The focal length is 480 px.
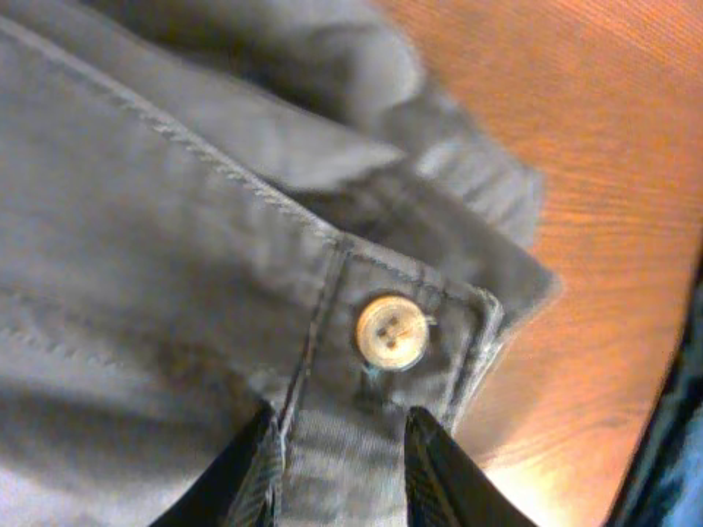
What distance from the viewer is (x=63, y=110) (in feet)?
0.362

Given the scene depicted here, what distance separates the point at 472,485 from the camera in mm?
63

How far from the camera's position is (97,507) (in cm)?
13.0

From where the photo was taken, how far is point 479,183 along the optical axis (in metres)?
0.158

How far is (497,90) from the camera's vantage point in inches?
8.11

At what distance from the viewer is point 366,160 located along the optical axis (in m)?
0.143

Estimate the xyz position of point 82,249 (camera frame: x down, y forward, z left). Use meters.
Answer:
(-0.003, 0.117, 0.067)

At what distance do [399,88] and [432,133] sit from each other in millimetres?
18

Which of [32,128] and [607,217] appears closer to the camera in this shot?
[32,128]

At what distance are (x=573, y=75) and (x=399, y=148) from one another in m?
0.139

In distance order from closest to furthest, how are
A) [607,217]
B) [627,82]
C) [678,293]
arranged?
1. [627,82]
2. [607,217]
3. [678,293]

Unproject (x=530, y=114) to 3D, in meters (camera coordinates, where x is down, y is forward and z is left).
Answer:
(-0.070, 0.224, -0.084)

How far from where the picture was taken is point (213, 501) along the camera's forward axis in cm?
6.0

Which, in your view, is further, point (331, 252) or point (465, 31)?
point (465, 31)

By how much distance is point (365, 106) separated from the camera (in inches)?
5.80

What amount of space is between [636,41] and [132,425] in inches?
11.76

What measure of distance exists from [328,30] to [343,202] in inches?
2.03
